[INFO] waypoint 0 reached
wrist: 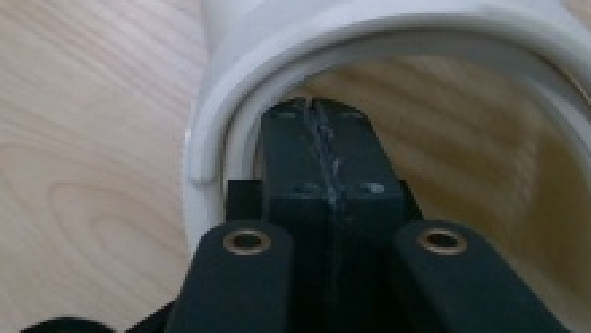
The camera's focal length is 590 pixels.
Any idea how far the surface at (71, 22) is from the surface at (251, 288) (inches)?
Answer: 7.6 inches
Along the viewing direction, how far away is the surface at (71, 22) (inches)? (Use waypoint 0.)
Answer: 8.8 inches
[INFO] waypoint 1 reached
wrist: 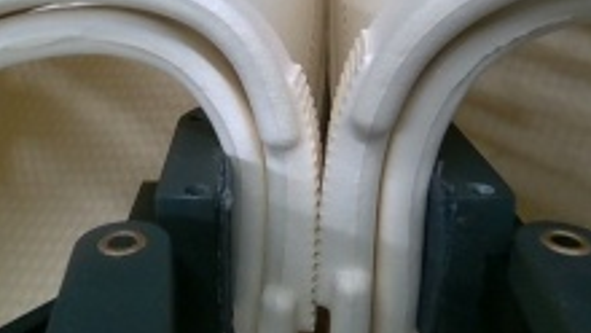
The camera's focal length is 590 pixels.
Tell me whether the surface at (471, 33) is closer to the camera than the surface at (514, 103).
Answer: Yes
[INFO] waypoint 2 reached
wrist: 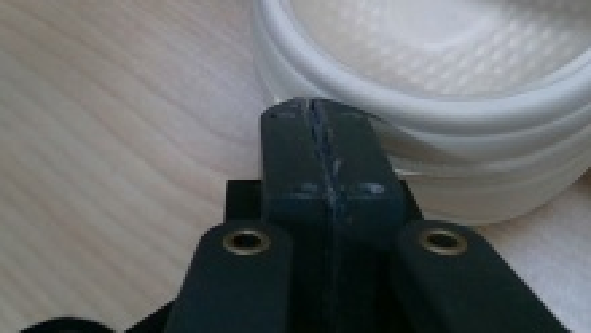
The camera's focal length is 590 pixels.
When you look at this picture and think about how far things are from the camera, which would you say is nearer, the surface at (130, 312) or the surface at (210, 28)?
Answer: The surface at (130, 312)
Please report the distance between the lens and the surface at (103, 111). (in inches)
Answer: 7.2 inches
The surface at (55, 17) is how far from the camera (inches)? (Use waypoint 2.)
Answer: 7.9 inches
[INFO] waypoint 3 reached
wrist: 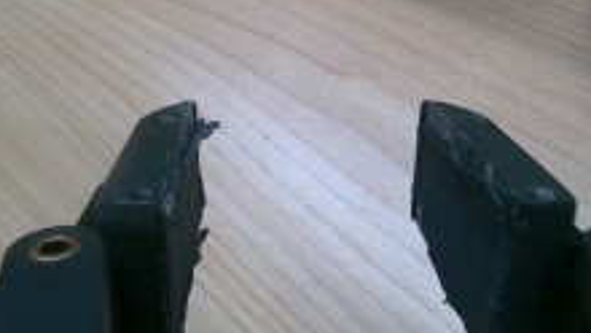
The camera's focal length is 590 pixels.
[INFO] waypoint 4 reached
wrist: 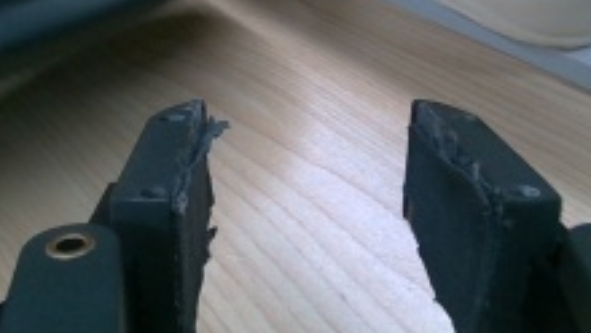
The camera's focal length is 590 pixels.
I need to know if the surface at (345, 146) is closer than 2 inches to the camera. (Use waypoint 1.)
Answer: No
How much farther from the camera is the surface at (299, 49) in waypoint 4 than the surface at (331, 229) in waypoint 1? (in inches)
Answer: 6.7 inches
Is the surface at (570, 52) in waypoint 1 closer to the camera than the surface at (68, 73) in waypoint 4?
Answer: Yes
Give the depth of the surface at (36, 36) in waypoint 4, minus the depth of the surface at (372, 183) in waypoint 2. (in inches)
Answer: 4.4 inches
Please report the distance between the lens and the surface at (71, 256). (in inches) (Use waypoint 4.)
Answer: 2.6 inches
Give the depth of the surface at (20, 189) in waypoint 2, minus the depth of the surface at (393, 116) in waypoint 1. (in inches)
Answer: 4.0 inches
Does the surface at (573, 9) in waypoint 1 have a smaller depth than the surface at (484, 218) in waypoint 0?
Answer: Yes
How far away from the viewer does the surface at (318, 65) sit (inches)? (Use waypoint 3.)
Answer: 8.0 inches
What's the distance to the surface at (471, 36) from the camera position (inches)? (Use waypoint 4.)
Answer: 9.0 inches
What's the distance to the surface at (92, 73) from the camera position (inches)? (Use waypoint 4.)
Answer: 10.8 inches
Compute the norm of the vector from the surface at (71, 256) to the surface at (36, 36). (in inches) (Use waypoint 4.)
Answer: 5.9 inches
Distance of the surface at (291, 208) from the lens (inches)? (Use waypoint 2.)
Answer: 3.2 inches
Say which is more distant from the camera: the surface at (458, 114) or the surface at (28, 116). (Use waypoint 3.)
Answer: The surface at (28, 116)
